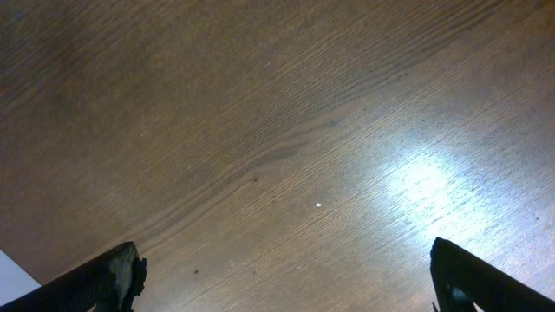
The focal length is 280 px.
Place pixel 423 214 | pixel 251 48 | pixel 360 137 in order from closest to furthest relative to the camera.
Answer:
pixel 251 48
pixel 360 137
pixel 423 214

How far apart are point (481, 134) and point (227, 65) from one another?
25.9 cm

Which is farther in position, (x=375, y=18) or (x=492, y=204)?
(x=492, y=204)

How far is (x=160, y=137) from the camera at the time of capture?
0.260 metres

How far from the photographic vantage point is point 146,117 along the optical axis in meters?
0.256

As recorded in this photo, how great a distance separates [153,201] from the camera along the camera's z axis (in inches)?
10.74

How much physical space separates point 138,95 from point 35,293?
0.715 ft

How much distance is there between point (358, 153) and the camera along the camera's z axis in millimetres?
276

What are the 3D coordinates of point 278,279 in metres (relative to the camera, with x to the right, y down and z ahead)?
(0.004, 0.134, 0.301)

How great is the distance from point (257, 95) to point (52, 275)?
0.898 ft

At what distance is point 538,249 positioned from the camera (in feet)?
1.039

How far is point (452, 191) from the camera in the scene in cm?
29.3

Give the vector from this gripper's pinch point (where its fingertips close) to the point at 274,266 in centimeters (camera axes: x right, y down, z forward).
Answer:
(0.0, 8.3, 20.3)

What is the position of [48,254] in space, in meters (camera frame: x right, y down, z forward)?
(-0.225, 0.099, 0.277)

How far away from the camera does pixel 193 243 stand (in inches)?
11.22

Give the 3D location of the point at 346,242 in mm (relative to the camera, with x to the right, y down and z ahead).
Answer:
(76, 92, 297)

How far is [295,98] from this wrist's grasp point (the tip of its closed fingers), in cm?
18.9

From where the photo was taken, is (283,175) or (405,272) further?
(405,272)

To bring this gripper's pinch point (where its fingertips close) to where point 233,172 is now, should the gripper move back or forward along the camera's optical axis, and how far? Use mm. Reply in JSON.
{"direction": "forward", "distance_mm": 177}

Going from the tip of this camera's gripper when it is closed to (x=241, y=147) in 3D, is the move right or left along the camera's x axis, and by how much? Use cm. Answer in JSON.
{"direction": "left", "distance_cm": 3.2}

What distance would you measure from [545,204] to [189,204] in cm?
38.0

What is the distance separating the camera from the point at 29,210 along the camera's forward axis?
266 millimetres

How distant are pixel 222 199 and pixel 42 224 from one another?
0.176m

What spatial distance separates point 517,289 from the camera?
0.063 m

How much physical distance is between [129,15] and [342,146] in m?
0.222

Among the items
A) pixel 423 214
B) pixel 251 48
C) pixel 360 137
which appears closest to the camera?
pixel 251 48

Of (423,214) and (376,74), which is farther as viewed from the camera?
(423,214)
